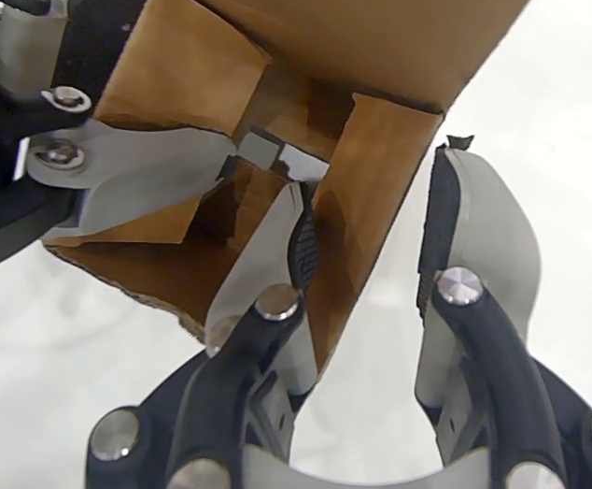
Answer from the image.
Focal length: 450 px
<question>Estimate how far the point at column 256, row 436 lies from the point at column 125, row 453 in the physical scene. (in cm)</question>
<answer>1.9 centimeters</answer>
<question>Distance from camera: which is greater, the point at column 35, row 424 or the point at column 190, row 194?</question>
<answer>The point at column 35, row 424</answer>
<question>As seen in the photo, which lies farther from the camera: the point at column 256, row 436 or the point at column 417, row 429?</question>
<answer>The point at column 417, row 429</answer>
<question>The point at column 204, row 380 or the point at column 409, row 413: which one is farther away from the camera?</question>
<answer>The point at column 409, row 413</answer>
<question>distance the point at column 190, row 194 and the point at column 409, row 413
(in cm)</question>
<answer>13.6 centimeters</answer>
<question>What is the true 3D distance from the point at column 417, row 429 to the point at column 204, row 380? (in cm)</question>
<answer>15.3 centimeters</answer>
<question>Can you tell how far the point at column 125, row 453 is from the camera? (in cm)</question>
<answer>7.7 centimeters</answer>
